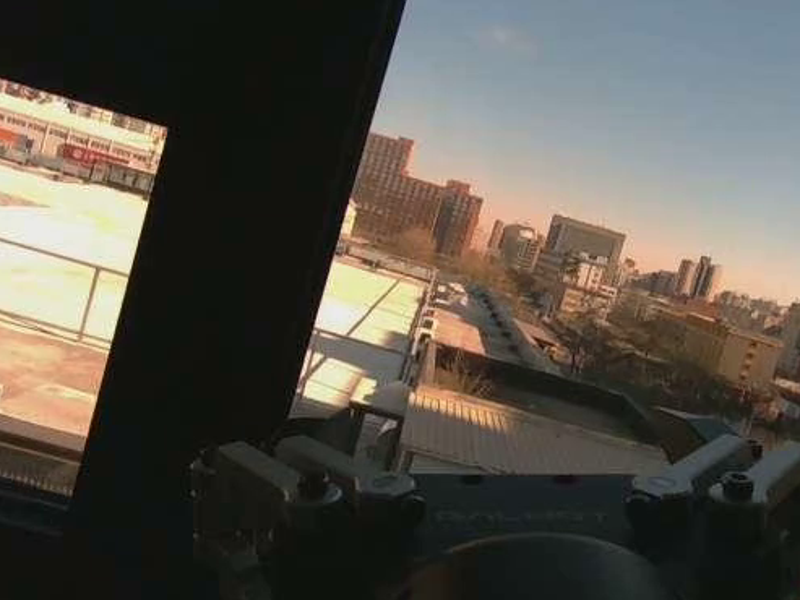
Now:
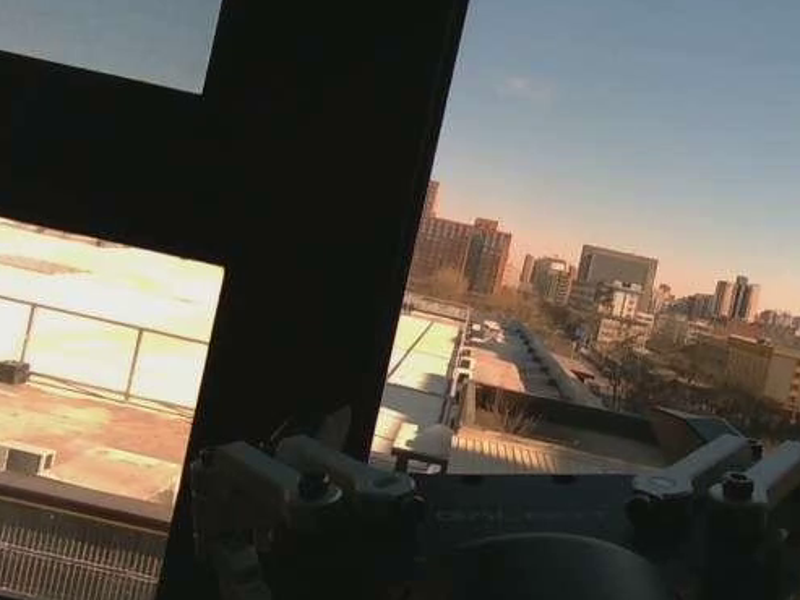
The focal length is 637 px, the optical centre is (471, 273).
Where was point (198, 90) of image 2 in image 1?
out of view
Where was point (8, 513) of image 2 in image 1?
out of view
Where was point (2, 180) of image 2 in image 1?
out of view
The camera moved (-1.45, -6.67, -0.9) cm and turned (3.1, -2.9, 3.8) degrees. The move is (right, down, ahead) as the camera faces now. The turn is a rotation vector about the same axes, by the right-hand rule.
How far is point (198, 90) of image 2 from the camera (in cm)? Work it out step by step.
Same point in image 1: out of view, so can't triangulate
Depth by eye ≈ 49.7 cm
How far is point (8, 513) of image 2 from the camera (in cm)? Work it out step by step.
Same point in image 1: out of view, so can't triangulate
Depth by eye ≈ 53.7 cm
